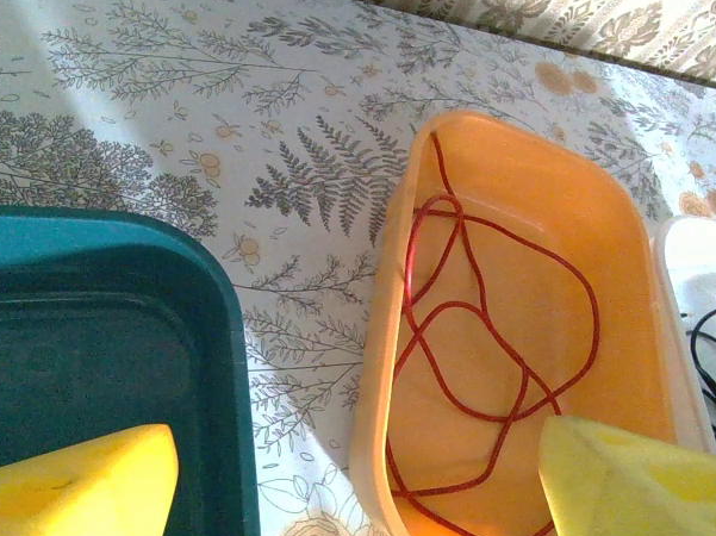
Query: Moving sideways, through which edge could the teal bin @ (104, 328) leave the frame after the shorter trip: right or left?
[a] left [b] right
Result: a
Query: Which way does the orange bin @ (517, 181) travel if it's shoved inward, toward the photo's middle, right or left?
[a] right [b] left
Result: b
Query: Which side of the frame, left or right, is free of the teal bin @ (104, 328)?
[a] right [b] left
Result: a
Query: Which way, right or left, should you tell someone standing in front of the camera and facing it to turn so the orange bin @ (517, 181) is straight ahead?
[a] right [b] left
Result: b
